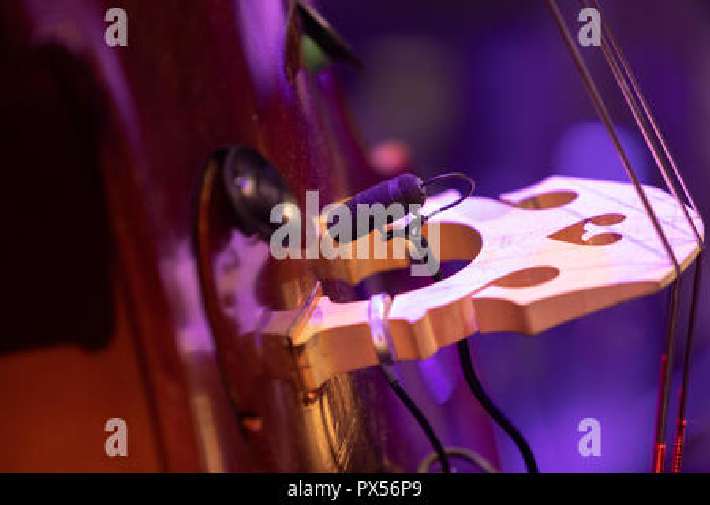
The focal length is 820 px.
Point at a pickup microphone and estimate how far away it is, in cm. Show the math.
Location: (382, 196)
Edges: (327, 228), (423, 182)
Size in the image = √((423 - 327)² + (228 - 182)²) = 106 px
Physical size ≈ 4.3 cm
Depth = focal length × physical size / size in the image = 820 × 4.3 / 106 = 33.3 cm
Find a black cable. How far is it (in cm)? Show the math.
Location: (493, 407)
Edges: (456, 344), (537, 472)
Size in the image = √((537 - 456)² + (472 - 344)²) = 151 px
Physical size ≈ 6.5 cm
Depth = focal length × physical size / size in the image = 820 × 6.5 / 151 = 35.3 cm
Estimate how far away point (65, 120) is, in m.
0.264
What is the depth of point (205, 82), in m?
0.291
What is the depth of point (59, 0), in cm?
25.9
